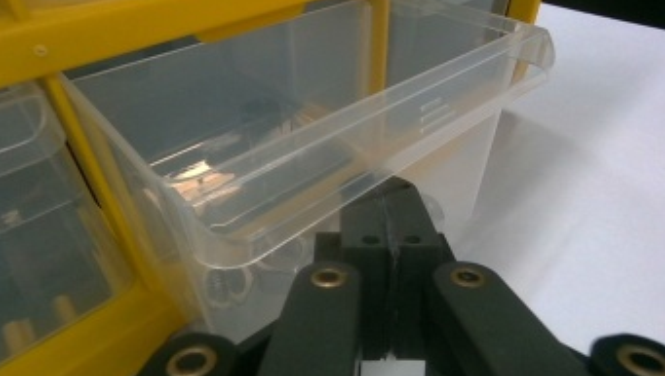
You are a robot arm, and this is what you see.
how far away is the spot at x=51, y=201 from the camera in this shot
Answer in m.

0.121 m

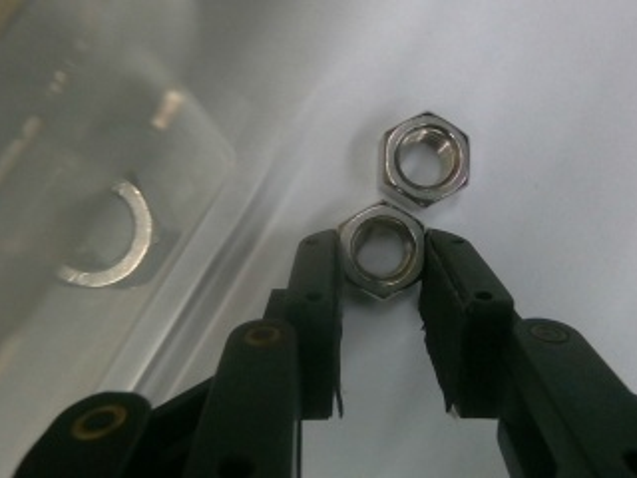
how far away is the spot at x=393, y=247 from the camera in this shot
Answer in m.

0.100 m

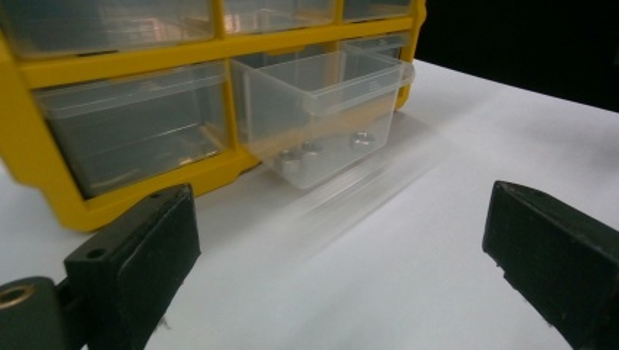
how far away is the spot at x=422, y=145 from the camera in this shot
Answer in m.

0.362 m

